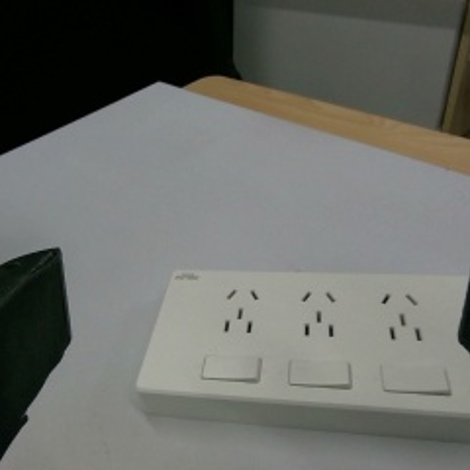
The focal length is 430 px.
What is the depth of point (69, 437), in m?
0.224
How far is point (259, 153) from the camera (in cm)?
42.2
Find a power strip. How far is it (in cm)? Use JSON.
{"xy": [300, 349], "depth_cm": 21.9}
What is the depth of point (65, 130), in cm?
52.2
